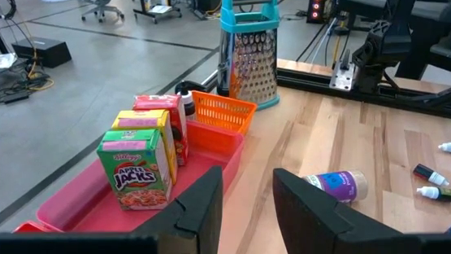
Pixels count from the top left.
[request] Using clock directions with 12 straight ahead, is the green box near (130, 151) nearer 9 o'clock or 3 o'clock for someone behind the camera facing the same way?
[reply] 9 o'clock.
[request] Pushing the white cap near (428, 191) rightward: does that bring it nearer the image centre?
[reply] No.
